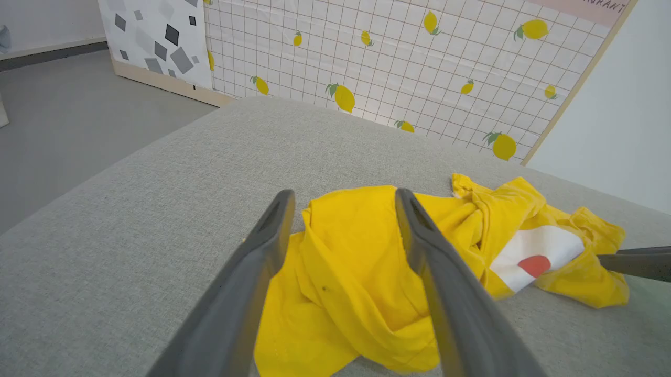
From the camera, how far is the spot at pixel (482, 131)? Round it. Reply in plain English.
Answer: Roughly 35 inches from the viewpoint.
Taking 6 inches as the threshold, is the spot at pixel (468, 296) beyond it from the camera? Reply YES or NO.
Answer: NO
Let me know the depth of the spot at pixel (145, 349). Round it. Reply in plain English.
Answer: It's roughly 6 inches from the lens.
